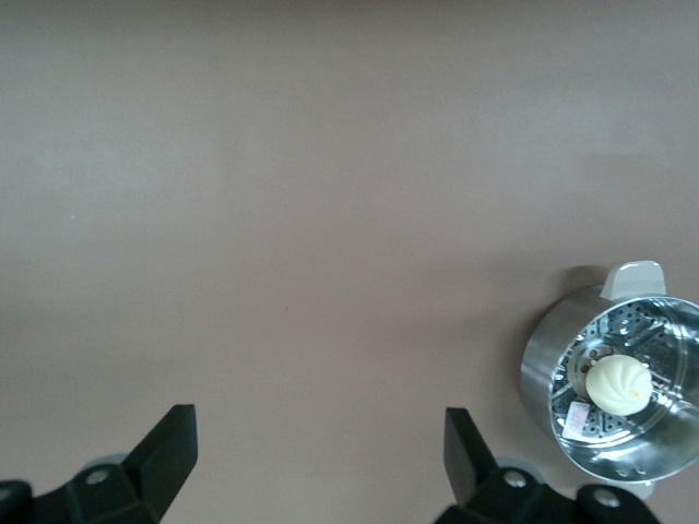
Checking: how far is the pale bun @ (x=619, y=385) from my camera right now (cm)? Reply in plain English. 54.3cm, roughly.
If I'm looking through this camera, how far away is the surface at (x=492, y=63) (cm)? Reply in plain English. Approximately 51.0cm.
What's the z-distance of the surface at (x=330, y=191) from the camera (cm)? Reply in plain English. The depth is 51.8cm.
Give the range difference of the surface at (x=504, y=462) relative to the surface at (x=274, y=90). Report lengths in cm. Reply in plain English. It's 9.9cm farther away.
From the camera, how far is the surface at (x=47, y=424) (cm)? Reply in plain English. 53.7cm or so.
